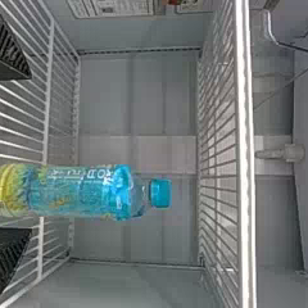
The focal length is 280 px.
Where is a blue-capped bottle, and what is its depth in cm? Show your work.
Pixel: (72, 191)
Endpoints: (80, 215), (80, 166)
Apparent size = 215 - 166 = 49 px
Actual size ≈ 5.5 cm
Distance from the camera = focal length · actual size / apparent size = 280 · 5.5 / 49 = 31.4 cm
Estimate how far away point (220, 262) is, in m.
0.400
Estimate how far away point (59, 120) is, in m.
0.597
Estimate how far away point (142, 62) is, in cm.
64.7
